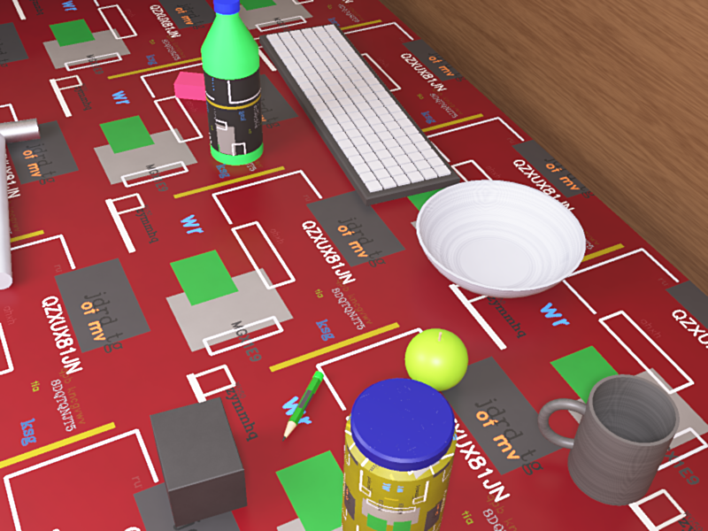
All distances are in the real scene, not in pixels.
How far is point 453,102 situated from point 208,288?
0.501m

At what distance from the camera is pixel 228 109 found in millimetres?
1065

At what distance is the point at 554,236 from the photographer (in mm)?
1002

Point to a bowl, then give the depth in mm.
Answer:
(500,238), 1026 mm

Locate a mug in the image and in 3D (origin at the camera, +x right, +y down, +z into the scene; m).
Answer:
(610,455), at (0.217, 0.161, 0.730)

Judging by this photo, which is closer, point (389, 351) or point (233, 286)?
point (389, 351)

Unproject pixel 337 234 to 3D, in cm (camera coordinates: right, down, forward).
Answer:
(-2.0, -3.6, 102.8)

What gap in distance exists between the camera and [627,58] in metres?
1.103

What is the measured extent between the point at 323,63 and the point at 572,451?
72.9 centimetres

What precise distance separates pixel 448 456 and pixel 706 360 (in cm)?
39.8

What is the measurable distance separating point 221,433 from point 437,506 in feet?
0.647

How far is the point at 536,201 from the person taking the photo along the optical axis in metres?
1.021

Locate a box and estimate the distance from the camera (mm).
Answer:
(199, 461), 723 mm

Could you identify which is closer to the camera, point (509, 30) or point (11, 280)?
point (11, 280)

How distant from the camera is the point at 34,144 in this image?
1.140 m

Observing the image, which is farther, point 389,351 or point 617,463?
point 389,351

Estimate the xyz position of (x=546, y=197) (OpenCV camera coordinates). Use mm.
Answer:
(226, -80, 1013)

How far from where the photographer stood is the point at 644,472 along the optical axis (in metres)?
0.738

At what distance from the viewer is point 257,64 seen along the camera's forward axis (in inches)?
41.31

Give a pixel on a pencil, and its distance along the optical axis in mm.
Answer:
(303, 403), 832 mm

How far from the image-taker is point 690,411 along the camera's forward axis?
85.1 cm
